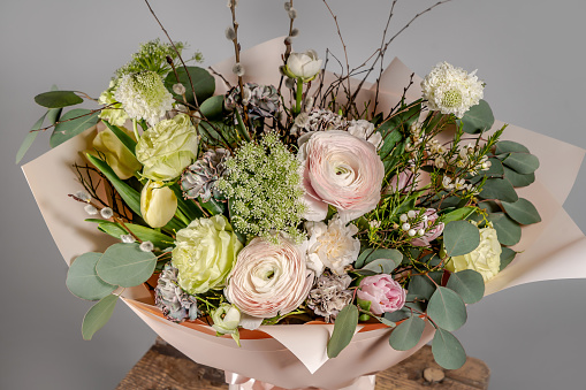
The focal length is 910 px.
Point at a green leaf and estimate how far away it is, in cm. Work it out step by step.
Position in the image: (136, 230)
Edges: (85, 220), (172, 242)
Apparent size = sqrt((172 - 85)^2 + (242 - 220)^2) = 90 px
Real size ≈ 9.2 cm
Distance = focal length * real size / apparent size = 910 * 9.2 / 90 = 93.0 cm
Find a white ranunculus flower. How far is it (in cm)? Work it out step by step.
Position in the image: (268, 278)
Edges: (228, 300), (304, 260)
Apparent size = sqrt((304 - 228)^2 + (300 - 260)^2) = 86 px
Real size ≈ 8.1 cm
Distance = focal length * real size / apparent size = 910 * 8.1 / 86 = 85.7 cm
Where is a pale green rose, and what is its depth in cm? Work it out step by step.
Position in the image: (205, 253)
Edges: (189, 292), (222, 215)
Apparent size = sqrt((222 - 189)^2 + (292 - 215)^2) = 84 px
Real size ≈ 7.9 cm
Distance = focal length * real size / apparent size = 910 * 7.9 / 84 = 85.6 cm
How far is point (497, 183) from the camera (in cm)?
99.6
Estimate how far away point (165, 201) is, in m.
0.895
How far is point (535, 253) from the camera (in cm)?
99.1
